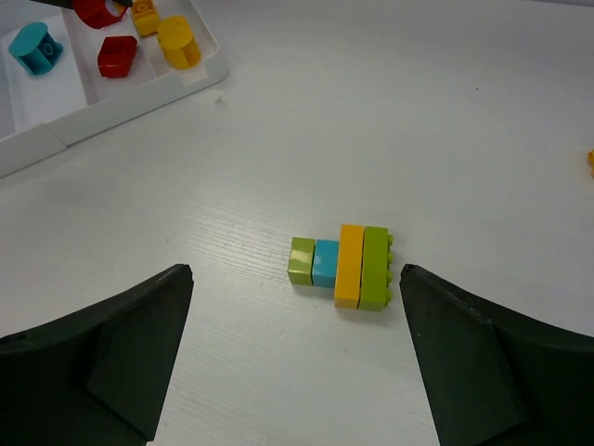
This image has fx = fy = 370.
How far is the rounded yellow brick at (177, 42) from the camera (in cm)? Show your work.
Physical size ≈ 4.1 cm
Opposite edges: (161, 49), (193, 37)
Apparent size = √((193 - 161)² + (49 - 37)²) = 34 px
Distance = focal length × physical size / apparent size = 370 × 4.1 / 34 = 44.6 cm
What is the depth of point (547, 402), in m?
0.06
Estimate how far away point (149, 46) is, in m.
0.47
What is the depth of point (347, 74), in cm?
42.4
